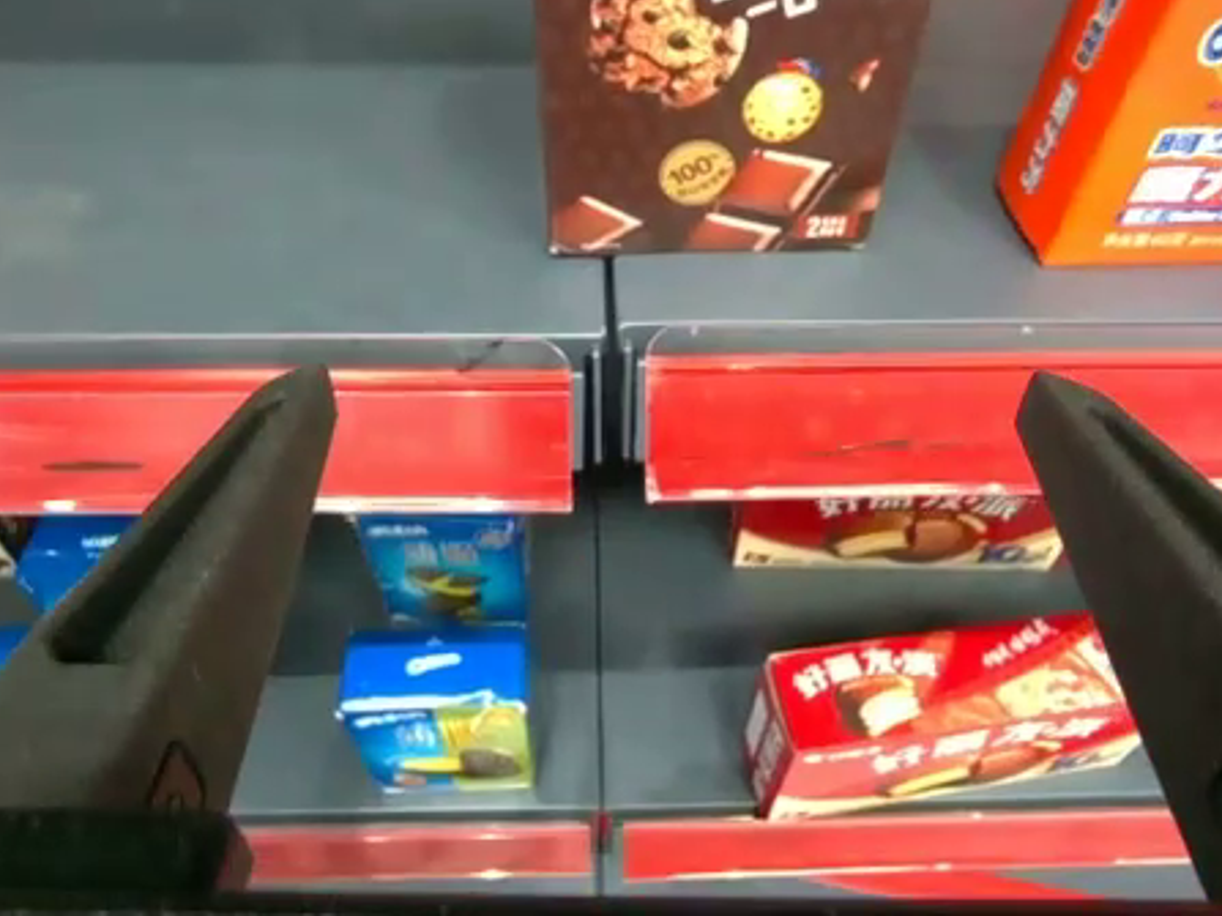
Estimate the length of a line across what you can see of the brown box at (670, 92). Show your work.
Actual size ≈ 8.9 cm
Endpoints: (542, 92), (906, 92)
Size in pixels = 906 − 542 = 364 px
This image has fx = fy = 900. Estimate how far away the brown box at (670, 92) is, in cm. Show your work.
Depth = focal length × actual size / size in pixels = 900 × 8.9 / 364 = 22.0 cm
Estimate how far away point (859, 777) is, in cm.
50.7
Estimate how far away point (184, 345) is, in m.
0.234
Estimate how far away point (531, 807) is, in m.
0.548
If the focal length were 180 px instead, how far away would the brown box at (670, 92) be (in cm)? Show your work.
Depth = focal length × actual size / size in pixels = 180 × 8.9 / 364 = 4.4 cm
